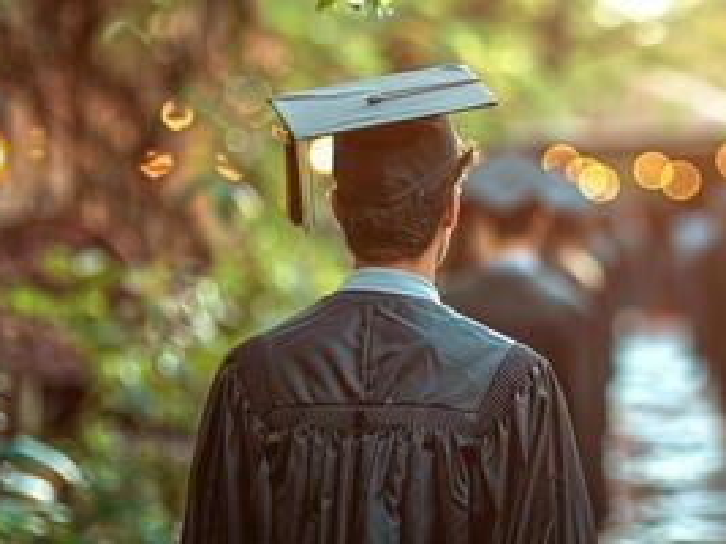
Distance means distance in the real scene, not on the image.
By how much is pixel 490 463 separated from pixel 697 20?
64.7ft

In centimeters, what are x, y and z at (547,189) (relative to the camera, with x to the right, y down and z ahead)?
(73, -33, 1054)

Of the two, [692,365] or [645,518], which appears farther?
[692,365]

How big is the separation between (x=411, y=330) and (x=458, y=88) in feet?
1.34

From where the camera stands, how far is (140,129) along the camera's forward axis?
11164mm

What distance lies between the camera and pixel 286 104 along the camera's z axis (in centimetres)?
416

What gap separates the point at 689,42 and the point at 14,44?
1408 cm

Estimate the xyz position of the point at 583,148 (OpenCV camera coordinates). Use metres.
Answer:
(3.32, -1.87, 40.03)

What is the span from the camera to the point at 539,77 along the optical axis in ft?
56.8

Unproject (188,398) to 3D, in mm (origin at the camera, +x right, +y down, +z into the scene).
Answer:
(-680, 495, 10484)

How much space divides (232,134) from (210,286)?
0.62 metres

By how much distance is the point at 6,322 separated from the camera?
9786 mm

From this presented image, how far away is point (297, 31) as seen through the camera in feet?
40.3

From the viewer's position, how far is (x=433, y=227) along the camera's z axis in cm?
412

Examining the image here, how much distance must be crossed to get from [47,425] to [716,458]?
7.05 meters

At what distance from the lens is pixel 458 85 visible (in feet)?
13.7

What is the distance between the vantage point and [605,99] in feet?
91.5

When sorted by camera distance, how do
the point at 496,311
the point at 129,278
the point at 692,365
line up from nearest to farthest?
the point at 496,311 < the point at 129,278 < the point at 692,365

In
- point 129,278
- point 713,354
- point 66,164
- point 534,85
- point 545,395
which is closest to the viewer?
point 545,395

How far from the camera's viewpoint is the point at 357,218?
4.11 metres

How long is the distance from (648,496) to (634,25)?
6635 millimetres

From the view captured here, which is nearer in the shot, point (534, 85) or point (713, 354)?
point (534, 85)

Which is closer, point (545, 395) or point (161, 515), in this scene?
point (545, 395)
